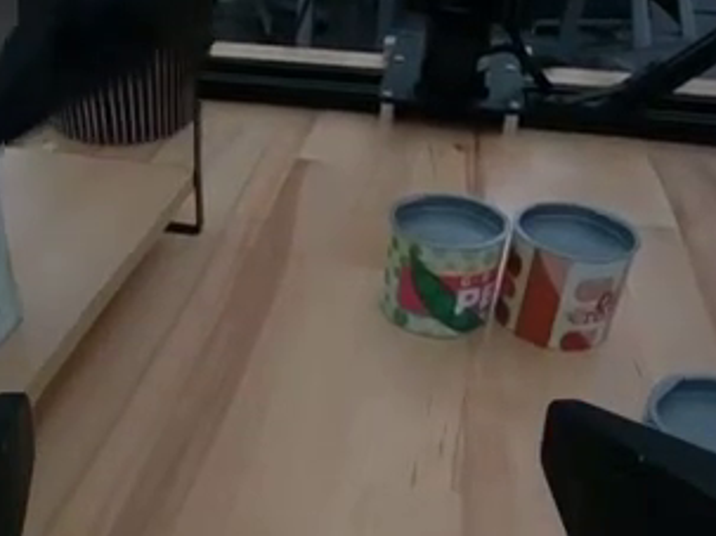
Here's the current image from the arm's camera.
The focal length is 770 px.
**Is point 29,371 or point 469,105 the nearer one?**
Point 29,371

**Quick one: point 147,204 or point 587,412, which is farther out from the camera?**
Point 147,204

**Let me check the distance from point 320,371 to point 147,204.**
About 15.3cm

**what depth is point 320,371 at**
About 40.1cm

